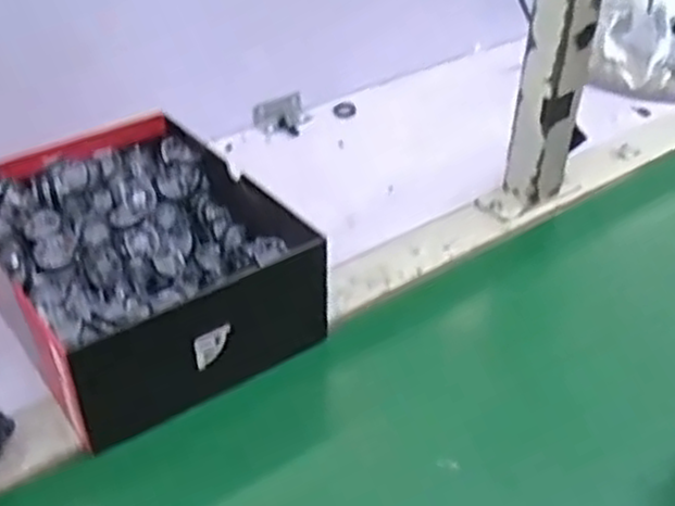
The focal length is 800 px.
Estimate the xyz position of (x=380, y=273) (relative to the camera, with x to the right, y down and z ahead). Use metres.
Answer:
(0.035, 0.016, 0.642)

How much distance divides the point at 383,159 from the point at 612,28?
1.171 ft

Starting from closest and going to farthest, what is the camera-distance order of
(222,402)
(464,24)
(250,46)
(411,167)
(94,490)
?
(94,490), (222,402), (411,167), (464,24), (250,46)

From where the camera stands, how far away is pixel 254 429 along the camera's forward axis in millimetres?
605

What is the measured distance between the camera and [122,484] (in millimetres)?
543

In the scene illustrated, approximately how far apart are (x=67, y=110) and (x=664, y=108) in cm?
89.8

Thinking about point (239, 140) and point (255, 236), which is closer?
point (255, 236)

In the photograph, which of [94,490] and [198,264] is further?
[198,264]

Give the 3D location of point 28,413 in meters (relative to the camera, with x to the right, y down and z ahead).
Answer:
(-0.202, 0.105, 0.514)

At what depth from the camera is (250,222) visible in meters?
0.605

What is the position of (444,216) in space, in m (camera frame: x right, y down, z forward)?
(0.095, -0.033, 0.718)

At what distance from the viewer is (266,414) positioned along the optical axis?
611mm

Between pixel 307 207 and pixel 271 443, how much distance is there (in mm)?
227

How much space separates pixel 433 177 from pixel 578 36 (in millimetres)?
188

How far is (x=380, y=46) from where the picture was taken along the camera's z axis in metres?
0.964

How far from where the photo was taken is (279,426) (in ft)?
2.006

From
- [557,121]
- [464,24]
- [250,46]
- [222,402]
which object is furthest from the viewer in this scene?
[250,46]

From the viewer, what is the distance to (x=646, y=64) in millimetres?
916

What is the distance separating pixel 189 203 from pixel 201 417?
170mm

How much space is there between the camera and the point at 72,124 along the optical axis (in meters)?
1.301

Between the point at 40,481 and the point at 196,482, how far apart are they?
0.356 feet

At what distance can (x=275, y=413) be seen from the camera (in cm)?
61.3

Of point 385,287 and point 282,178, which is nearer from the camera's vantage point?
point 385,287
